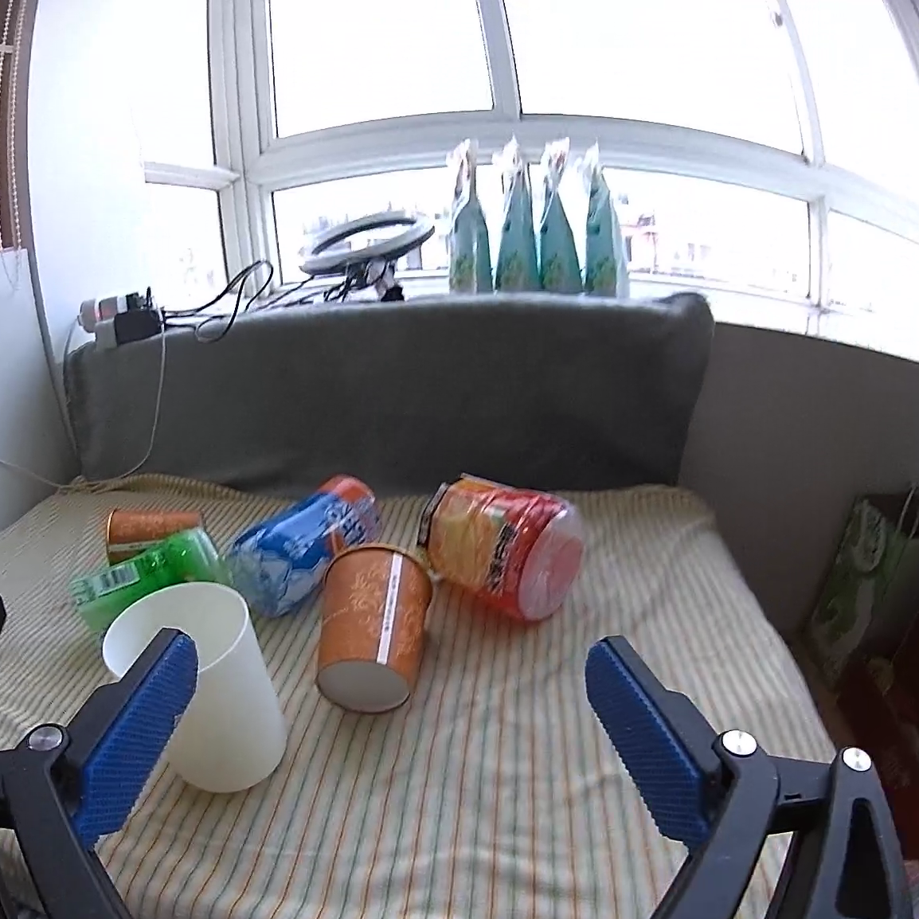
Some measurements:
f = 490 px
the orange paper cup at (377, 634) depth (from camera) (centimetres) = 25.5
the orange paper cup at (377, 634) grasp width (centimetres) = 6.1
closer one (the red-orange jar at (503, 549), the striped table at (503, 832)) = striped table
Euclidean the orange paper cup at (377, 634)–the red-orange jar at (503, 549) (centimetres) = 9.5
